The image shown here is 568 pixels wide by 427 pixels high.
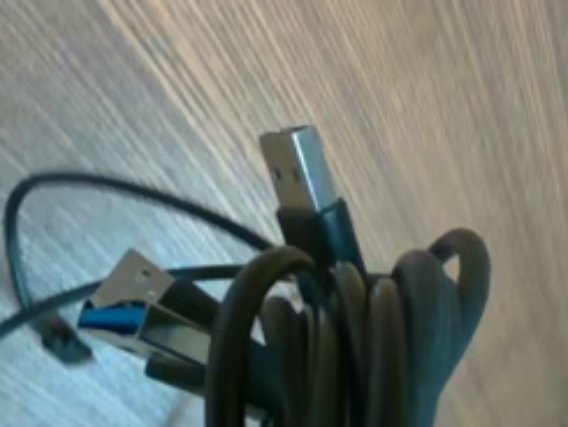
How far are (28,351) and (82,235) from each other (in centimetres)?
4.2

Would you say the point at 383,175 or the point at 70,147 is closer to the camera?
the point at 70,147

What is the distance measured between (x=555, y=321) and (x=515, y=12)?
0.204 m

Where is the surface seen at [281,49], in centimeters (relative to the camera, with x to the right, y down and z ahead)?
(0.0, -5.3, 25.0)

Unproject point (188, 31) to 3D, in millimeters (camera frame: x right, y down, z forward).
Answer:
(-28, -53, 229)

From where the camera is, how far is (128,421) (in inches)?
10.90

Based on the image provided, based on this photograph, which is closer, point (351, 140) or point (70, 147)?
point (70, 147)

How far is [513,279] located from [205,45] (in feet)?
0.755

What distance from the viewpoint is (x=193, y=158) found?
24.8cm

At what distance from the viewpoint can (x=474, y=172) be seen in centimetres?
33.4

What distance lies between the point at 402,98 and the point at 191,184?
0.091 meters

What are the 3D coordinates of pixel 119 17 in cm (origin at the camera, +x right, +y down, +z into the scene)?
(-4.5, -5.4, 21.6)

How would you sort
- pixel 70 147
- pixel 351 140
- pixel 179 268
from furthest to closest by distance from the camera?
pixel 351 140 > pixel 179 268 > pixel 70 147

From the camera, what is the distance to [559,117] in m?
0.353

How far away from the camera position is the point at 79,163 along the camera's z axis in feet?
0.741

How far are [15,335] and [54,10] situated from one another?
9.9 cm

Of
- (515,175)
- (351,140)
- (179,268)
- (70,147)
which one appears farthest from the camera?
(515,175)

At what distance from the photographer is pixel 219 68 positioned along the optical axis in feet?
0.787

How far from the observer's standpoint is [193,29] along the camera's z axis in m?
0.229

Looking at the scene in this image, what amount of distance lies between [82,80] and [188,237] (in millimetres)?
67

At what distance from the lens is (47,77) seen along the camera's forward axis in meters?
0.211

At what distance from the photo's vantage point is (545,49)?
32.7 centimetres
